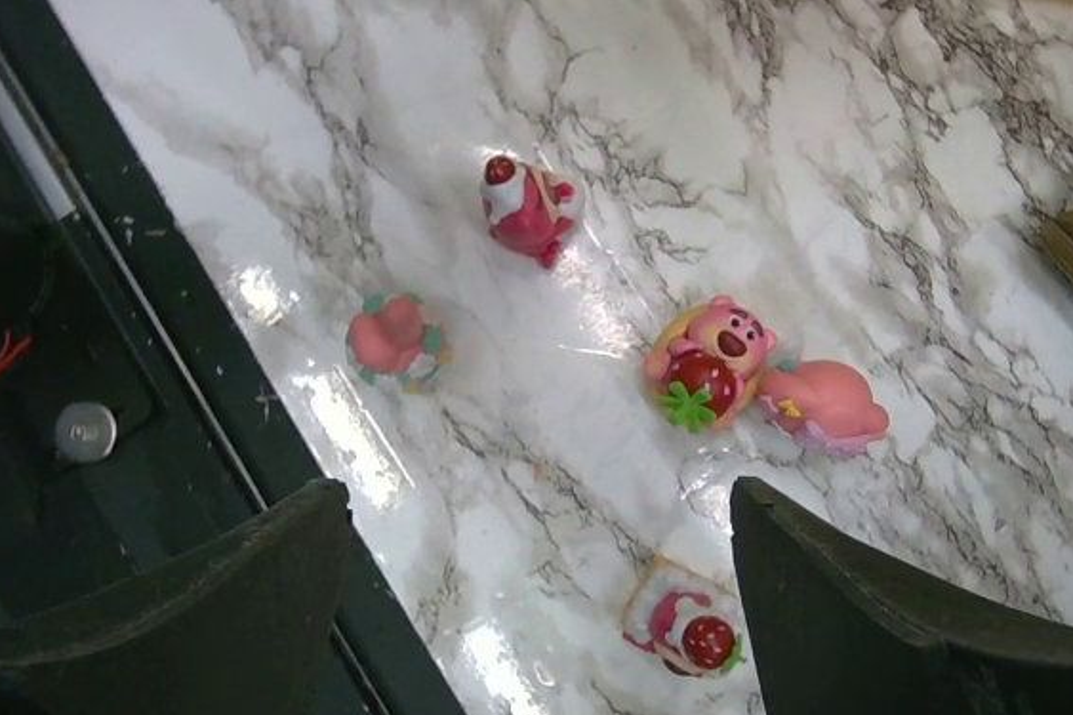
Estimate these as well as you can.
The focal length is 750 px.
Operator: Before I go further, how long is the flowery pink toy near (818, 399)?
Robot: ~2.3 inches
Operator: Does the flowery pink toy near (818, 399) fit in 2.8 inches of space side to side? True or false?
Robot: True
Operator: Give me the width of the strawberry near (708, 641), please.
Robot: ~0.9 inches
Operator: the depth at the flowery pink toy near (818, 399)?
Robot: ~12.5 inches
